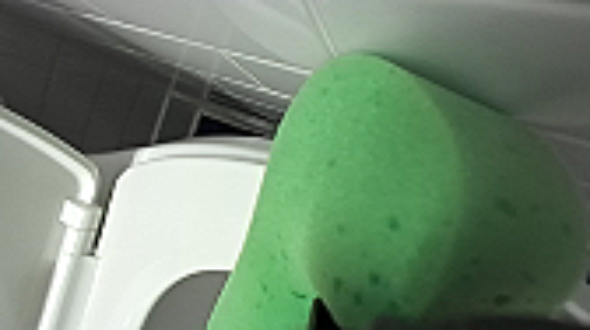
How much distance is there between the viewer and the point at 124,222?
23.9 centimetres

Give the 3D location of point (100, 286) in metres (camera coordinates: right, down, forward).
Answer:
(-0.152, 0.096, 0.248)

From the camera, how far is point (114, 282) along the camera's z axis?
24.1cm

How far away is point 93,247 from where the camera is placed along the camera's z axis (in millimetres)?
251

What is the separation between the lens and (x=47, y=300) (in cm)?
25.3

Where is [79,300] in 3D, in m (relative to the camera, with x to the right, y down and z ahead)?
(-0.172, 0.110, 0.252)

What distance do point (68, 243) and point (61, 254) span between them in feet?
0.044

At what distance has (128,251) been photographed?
0.779 feet

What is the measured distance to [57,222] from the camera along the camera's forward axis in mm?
247

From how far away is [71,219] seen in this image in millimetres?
239

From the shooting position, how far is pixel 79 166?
0.763 ft

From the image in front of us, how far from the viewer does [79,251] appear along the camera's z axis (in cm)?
24.6

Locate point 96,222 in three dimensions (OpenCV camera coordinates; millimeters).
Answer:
(-152, 44, 245)
